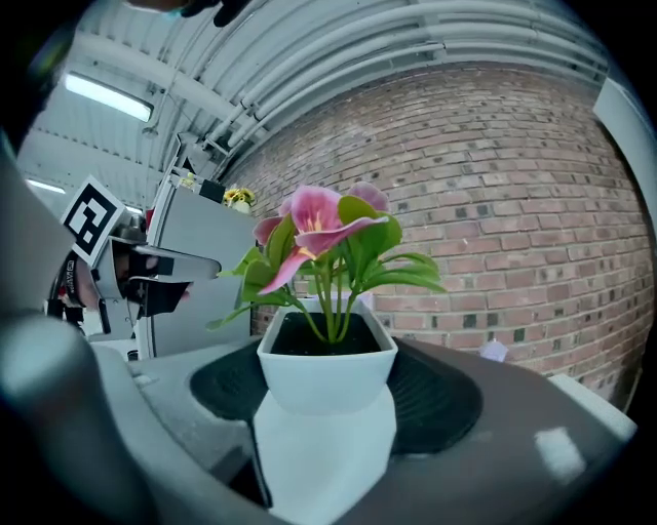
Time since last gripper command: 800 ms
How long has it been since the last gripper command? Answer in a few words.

800 milliseconds

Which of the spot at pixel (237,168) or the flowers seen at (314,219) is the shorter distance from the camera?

the flowers seen at (314,219)

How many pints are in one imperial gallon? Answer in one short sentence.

There are 8 pints in one imperial gallon.

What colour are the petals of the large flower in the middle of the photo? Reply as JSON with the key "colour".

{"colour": "pink"}

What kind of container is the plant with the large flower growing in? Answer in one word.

Pot

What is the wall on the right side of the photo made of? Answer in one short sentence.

The wall is made of bricks.

